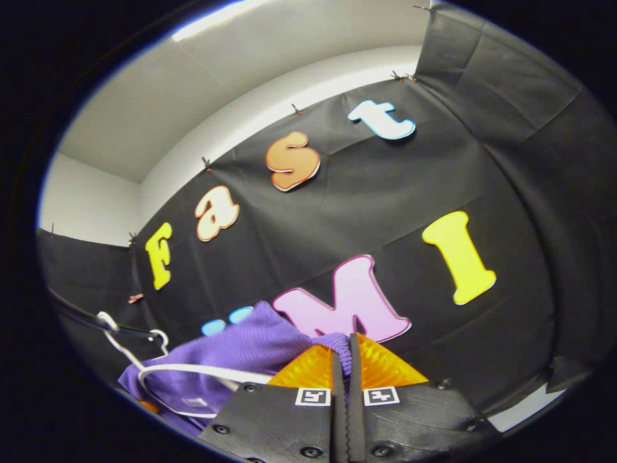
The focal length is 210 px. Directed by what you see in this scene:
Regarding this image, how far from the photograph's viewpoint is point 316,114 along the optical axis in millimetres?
814

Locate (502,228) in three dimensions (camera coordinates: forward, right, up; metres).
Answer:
(0.412, 0.578, 0.016)

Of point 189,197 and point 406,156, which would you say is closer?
point 406,156

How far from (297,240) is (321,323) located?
0.288 metres

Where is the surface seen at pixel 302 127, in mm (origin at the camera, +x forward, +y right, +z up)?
(802, -46, 516)

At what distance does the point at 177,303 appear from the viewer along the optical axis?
0.750m

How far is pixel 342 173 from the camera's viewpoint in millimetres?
673

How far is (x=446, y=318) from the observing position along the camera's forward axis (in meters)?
0.419

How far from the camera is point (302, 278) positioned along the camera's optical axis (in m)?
0.587

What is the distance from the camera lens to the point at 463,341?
380 millimetres

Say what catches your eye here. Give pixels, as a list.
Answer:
- black rail (85, 315)
- white hanger (189, 369)
- white wall (192, 148)
- black cloth wall (542, 161)
- purple sweater (240, 350)

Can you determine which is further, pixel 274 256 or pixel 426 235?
pixel 274 256

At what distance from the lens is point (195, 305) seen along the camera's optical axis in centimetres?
71.5

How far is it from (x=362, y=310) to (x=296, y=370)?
47.2 centimetres

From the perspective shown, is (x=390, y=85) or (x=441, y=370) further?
(x=390, y=85)

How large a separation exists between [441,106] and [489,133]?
29.4cm

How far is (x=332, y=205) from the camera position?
641 millimetres

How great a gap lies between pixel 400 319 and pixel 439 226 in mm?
318
